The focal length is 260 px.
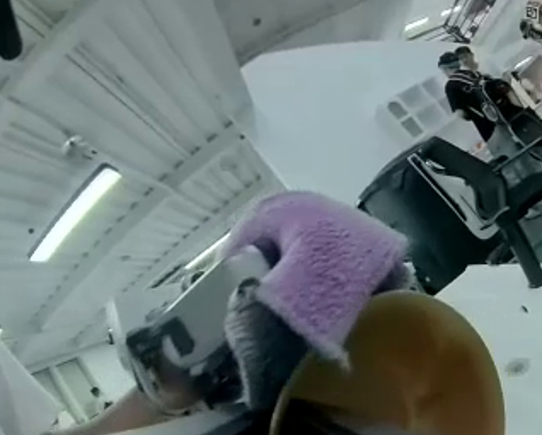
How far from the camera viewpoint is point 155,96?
1.993 m

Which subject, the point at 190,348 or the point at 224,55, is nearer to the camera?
the point at 190,348

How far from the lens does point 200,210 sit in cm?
416.9

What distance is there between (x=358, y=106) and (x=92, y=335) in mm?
5983

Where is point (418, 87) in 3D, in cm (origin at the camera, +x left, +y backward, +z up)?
(-175.0, -285.4, 165.4)

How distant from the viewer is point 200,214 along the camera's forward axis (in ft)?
13.957

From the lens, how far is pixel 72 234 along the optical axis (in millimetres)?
2515

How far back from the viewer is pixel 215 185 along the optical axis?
3810mm

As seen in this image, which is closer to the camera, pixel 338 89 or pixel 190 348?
pixel 190 348

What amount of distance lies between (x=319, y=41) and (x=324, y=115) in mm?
4494

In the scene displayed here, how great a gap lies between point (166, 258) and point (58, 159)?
314.9cm

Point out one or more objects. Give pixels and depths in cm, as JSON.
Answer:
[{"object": "brown bowl", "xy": [428, 374], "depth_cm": 11.3}]

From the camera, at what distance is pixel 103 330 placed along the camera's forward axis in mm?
4337

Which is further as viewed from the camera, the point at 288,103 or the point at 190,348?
the point at 288,103

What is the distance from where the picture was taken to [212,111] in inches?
101.12

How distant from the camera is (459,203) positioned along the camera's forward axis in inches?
57.86

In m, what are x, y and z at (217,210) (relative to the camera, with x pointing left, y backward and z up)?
(0.936, -4.533, 0.132)

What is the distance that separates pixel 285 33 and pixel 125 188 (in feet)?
17.646
